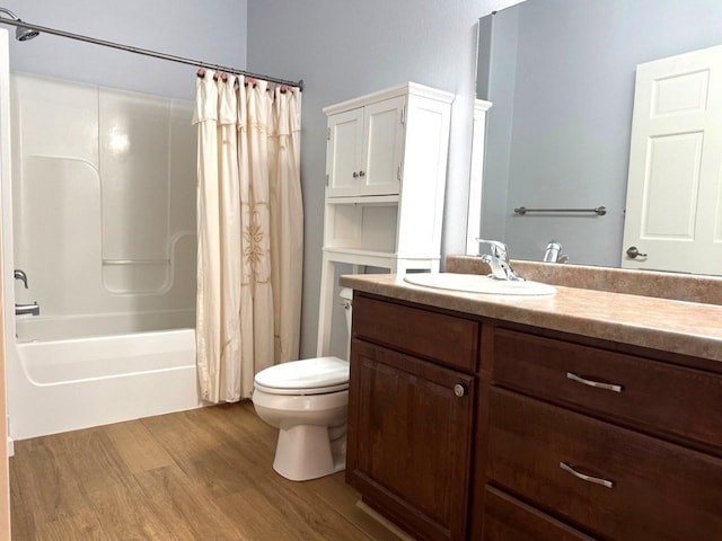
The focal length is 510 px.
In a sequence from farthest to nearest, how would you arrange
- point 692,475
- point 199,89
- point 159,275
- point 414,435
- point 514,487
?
1. point 159,275
2. point 199,89
3. point 414,435
4. point 514,487
5. point 692,475

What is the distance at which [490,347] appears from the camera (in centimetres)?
129

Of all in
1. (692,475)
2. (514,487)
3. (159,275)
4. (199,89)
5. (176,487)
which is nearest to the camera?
(692,475)

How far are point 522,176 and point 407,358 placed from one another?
85 centimetres

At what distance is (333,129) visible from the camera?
237 cm

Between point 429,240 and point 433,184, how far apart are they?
0.23 m

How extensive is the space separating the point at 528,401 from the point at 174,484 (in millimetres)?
1442

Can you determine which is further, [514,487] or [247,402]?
[247,402]

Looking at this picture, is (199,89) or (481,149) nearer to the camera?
(481,149)

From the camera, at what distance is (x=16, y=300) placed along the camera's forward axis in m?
2.85

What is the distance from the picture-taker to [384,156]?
2094 mm

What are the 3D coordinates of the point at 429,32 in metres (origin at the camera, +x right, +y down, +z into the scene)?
(0.29, -1.00, 2.14)

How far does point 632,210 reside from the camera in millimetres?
1573

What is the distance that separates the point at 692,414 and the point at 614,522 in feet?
0.95

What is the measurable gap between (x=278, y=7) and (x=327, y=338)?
2.09 m

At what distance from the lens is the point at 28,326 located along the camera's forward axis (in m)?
2.92

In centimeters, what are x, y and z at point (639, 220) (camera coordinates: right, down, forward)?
(85, -15, 156)

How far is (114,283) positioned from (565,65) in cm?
280

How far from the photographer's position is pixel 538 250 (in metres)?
1.82

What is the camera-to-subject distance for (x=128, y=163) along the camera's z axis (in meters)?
3.19

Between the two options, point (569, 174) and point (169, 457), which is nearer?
point (569, 174)

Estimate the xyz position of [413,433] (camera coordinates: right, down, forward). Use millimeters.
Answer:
(154, 479, 1504)

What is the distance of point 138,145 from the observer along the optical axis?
3.20 meters
